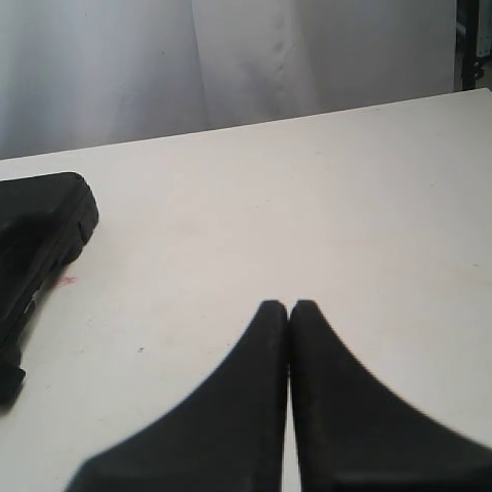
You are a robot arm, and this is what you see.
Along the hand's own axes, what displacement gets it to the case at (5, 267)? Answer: left 22.4 centimeters, down 10.4 centimeters, forward 28.2 centimeters
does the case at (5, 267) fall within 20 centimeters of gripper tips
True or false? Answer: false
